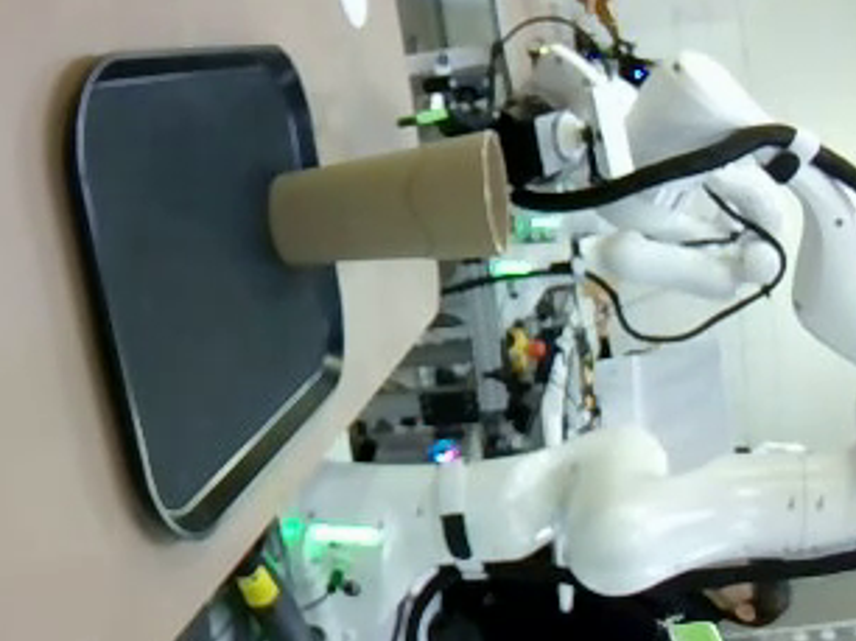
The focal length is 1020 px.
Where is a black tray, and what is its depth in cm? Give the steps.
Location: (225, 340)
Edges: (174, 55), (245, 486)
Size in pixels = √((245 - 174)² + (486 - 55)²) = 437 px
Physical size ≈ 26.2 cm
Depth = focal length · physical size / size in pixels = 1020 · 26.2 / 437 = 61.2 cm
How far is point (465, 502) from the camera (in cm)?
103.8
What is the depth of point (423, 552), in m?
1.068
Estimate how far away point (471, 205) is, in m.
0.651
